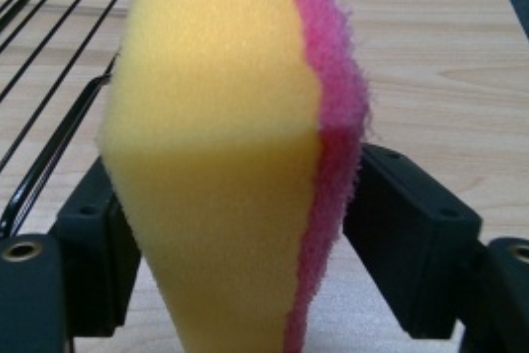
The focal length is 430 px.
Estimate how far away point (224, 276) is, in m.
0.073
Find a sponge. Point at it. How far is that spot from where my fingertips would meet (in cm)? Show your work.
Where the fingertips would meet: at (247, 185), depth ~ 11.2 cm
Sponge: at (236, 117), depth ~ 4.6 cm
Ahead = object depth - fingertip depth = 4.6 - 11.2 = -6.6 cm
Right of the fingertips ~ -0.6 cm
Down from the fingertips ~ -1.1 cm
Total distance = sqrt(ahead**2 + right**2 + down**2) = sqrt((-6.6)**2 + (-0.6)**2 + (-1.1)**2) = 6.7 cm
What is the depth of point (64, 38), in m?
0.246
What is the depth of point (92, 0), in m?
0.269
